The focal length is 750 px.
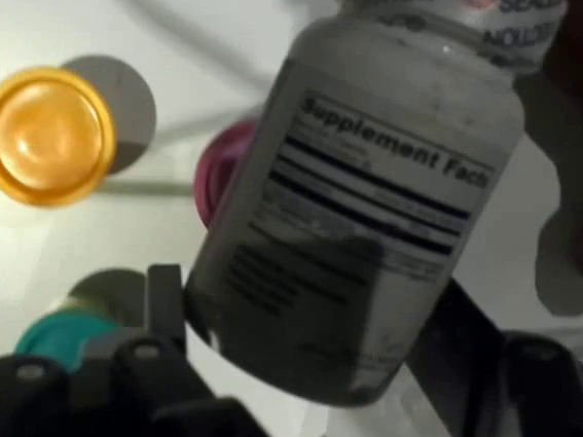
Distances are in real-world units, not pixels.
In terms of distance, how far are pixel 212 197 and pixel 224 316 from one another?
149 mm

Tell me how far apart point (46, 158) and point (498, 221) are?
199 mm

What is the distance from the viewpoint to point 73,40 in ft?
1.01

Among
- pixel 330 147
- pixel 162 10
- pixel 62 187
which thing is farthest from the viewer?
pixel 162 10

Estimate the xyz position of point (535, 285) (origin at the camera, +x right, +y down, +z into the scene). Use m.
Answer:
(0.106, 0.030, 0.360)

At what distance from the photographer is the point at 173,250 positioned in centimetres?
33.1

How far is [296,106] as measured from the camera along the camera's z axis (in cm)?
12.3

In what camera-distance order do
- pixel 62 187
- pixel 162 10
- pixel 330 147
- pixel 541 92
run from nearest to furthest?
pixel 330 147 < pixel 62 187 < pixel 162 10 < pixel 541 92

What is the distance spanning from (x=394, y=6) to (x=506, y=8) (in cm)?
1.6

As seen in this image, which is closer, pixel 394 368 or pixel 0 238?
pixel 394 368

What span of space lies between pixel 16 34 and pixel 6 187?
78 mm

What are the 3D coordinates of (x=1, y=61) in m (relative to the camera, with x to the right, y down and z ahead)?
(-0.122, -0.067, 0.303)

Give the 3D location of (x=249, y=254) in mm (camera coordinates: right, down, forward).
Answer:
(-7, 6, 128)

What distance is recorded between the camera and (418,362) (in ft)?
0.54

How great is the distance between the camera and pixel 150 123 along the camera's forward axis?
1.045 feet

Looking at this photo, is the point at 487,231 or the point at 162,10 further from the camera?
the point at 487,231

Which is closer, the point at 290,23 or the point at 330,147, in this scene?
the point at 330,147

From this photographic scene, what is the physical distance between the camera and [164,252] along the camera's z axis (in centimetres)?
33.0

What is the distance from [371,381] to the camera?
0.13 meters

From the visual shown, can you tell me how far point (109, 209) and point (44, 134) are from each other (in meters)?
0.06

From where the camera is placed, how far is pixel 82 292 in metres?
0.33

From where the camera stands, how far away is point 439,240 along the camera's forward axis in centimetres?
12.6
